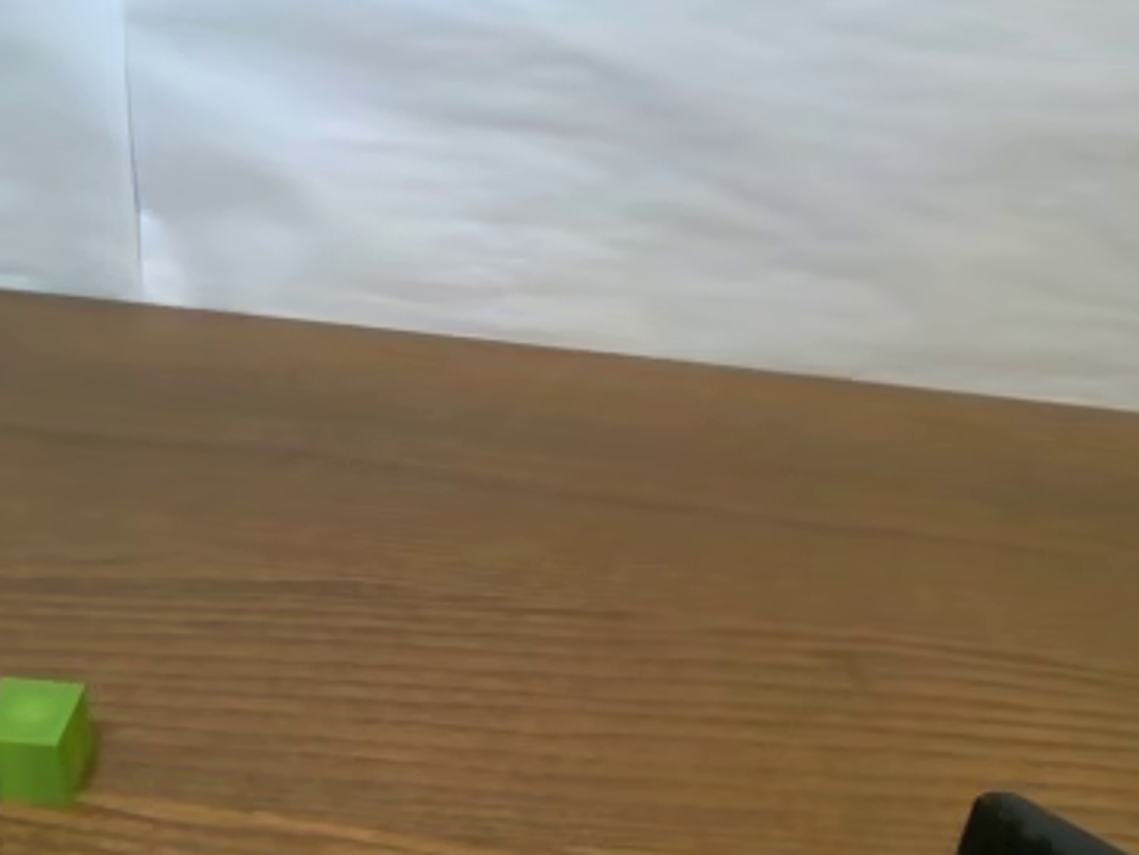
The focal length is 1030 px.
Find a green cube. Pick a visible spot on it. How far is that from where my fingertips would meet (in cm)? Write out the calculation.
Where the fingertips would meet: at (450, 845), depth ~ 9.9 cm
Green cube: at (32, 728), depth ~ 30.3 cm
Ahead = object depth - fingertip depth = 30.3 - 9.9 = 20.4 cm
Right of the fingertips ~ -12.4 cm
Down from the fingertips ~ 2.8 cm
Total distance = sqrt(ahead**2 + right**2 + down**2) = sqrt(20.4**2 + (-12.4)**2 + 2.8**2) = 24.0 cm
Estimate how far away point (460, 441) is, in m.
0.52
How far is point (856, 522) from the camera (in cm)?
49.0
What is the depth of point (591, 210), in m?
0.58
